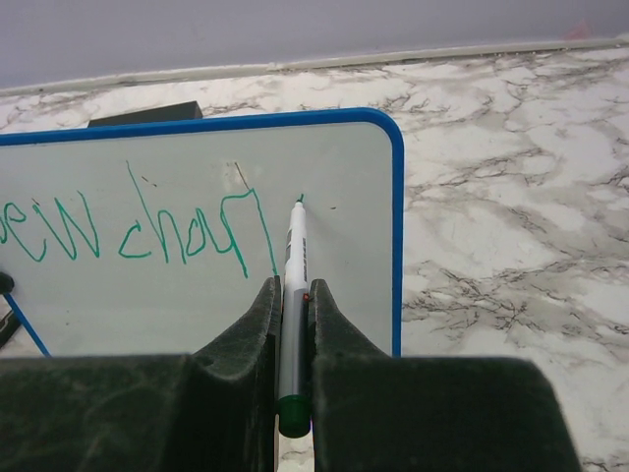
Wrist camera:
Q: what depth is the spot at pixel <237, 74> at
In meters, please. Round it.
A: Approximately 0.60m.
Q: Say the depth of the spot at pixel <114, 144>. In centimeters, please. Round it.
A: About 21cm.
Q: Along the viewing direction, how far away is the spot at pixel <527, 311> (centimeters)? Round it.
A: Looks like 33cm.
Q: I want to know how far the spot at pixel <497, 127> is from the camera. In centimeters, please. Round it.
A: Roughly 46cm.
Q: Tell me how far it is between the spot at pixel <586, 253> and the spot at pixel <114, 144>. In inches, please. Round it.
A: Straight line: 16in.
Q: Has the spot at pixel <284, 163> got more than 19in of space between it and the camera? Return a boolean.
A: false
